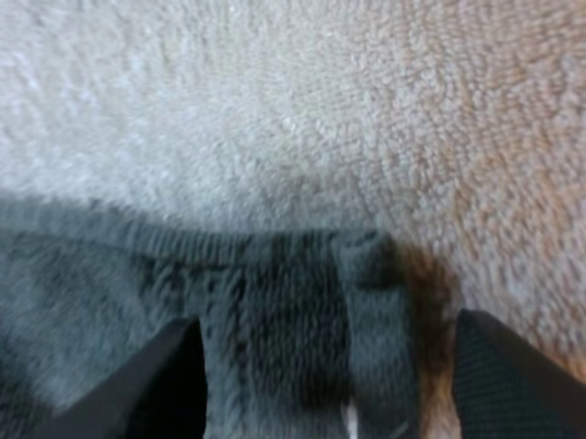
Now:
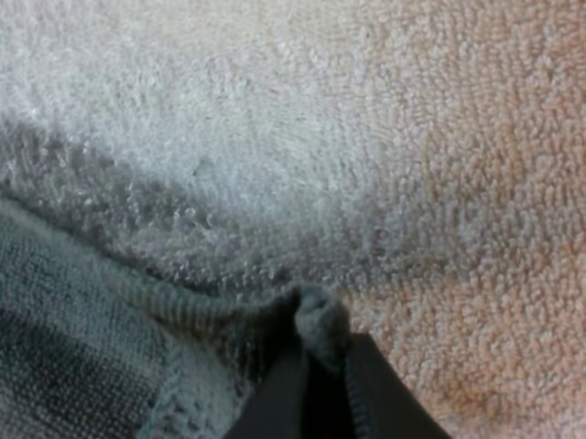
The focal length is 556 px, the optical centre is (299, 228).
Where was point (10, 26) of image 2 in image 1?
[22, 138]
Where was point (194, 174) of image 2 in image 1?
moved
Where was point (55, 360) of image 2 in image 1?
out of view
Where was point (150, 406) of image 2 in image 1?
out of view
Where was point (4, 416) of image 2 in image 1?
out of view
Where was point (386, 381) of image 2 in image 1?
on the gripper
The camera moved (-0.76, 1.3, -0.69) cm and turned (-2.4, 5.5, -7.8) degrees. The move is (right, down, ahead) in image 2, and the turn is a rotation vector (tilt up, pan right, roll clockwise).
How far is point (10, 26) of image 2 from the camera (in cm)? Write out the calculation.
Same point in image 1: (22, 138)
Lens distortion: small
With the camera's turn undone = (22, 138) rotated by (2.4, -5.5, 7.8) degrees = (-33, 65)
Shift in x = -33 - 10 = -43 px
Pixels from centre = -33 - 299 = -332 px
Depth = (focal length * move right - pixels from centre * move ahead) / shift = (556 * (-0.76) - (-332) * (-0.69)) / (-43) = (-422.56 - 229.08) / (-43) = -651.64 / (-43) = 15.2 cm
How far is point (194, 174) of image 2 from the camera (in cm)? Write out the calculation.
Same point in image 1: it moved, so can't triangulate
Estimated depth: about 14.8 cm
